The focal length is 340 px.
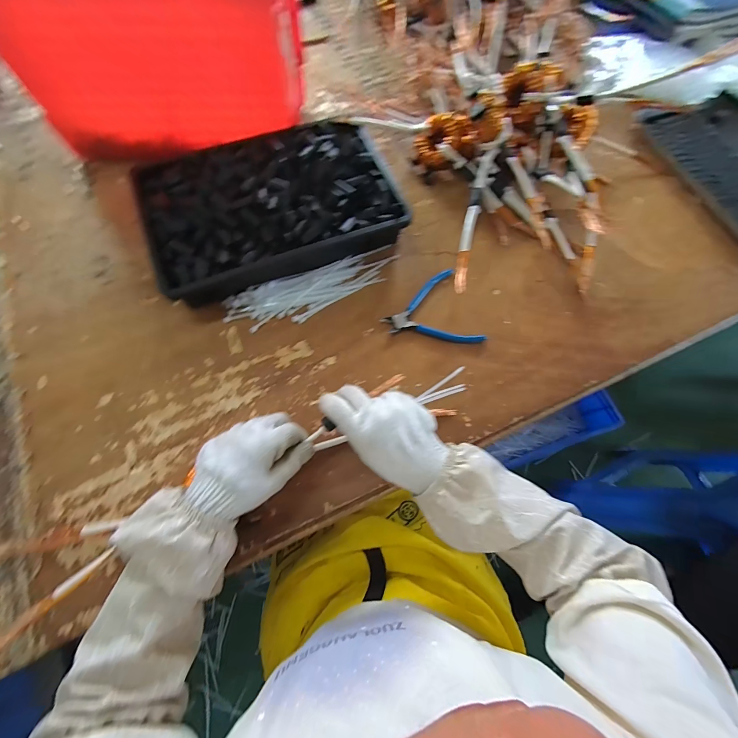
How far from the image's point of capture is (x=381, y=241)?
1.797ft

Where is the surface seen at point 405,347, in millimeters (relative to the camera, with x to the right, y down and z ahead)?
(54, -31, 498)

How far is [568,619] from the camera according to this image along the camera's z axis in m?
0.296

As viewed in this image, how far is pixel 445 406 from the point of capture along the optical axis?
47.3cm

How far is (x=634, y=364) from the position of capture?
20.11 inches

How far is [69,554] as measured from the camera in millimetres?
387

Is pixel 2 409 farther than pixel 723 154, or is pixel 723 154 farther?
pixel 723 154

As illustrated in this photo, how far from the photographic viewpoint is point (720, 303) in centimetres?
53.1

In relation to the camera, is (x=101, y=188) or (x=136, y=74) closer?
(x=136, y=74)

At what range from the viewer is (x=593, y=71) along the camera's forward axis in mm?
702

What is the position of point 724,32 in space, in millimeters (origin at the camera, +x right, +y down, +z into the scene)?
(784, -742, 746)

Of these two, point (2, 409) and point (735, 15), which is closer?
point (2, 409)

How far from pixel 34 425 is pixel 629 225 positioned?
3.171 feet

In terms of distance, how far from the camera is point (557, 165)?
0.583 m

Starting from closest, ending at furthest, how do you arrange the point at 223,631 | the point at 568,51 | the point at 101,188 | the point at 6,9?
the point at 6,9, the point at 101,188, the point at 568,51, the point at 223,631

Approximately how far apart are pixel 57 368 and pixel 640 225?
943 millimetres

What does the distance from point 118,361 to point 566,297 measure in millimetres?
668

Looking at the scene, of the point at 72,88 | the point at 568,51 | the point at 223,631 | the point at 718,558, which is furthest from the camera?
the point at 223,631

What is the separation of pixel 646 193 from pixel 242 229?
0.707m

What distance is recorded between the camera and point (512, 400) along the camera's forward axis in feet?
1.555

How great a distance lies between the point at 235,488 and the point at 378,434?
148mm

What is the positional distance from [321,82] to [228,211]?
1.409ft

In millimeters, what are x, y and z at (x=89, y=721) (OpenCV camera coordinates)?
(-224, 283, 271)
